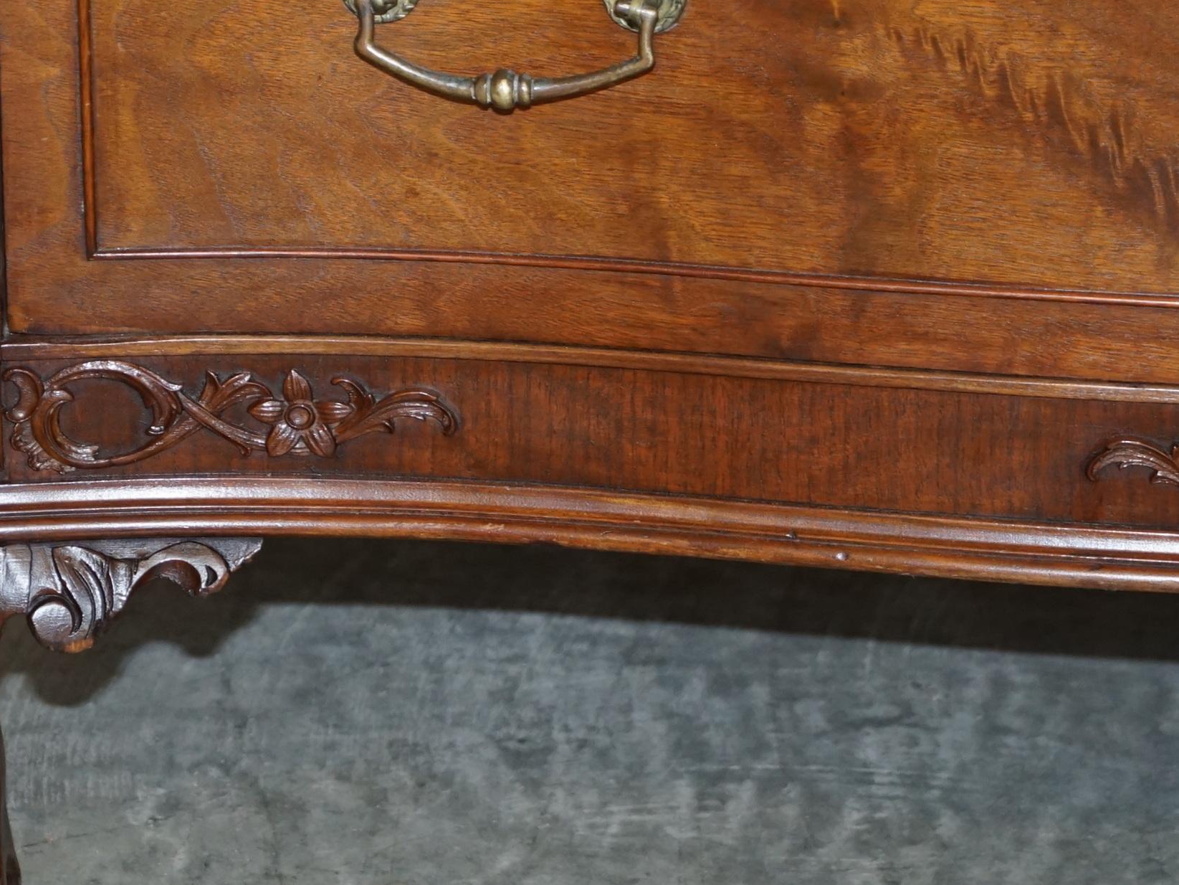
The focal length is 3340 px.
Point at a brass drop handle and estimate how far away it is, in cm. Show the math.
Pixel: (506, 87)
Edges: (350, 11), (671, 27)
Apparent span = sqrt((671 - 350)^2 + (27 - 11)^2) = 321 px
Actual span: about 11.2 cm
Depth = focal length * actual span / apparent span = 3340 * 11.2 / 321 = 116.5 cm
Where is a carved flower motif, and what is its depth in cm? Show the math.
Pixel: (299, 419)
Edges: (250, 404), (336, 432)
Apparent span = sqrt((336 - 250)^2 + (432 - 404)^2) = 90 px
Actual span: about 3.3 cm
Depth = focal length * actual span / apparent span = 3340 * 3.3 / 90 = 122.5 cm
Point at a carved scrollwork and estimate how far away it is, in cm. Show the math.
Pixel: (209, 414)
Edges: (9, 414), (454, 414)
Apparent span = 454 - 9 = 445 px
Actual span: about 16.3 cm
Depth = focal length * actual span / apparent span = 3340 * 16.3 / 445 = 122.3 cm
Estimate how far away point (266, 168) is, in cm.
119.9
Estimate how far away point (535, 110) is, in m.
1.19
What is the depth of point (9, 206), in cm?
120.3
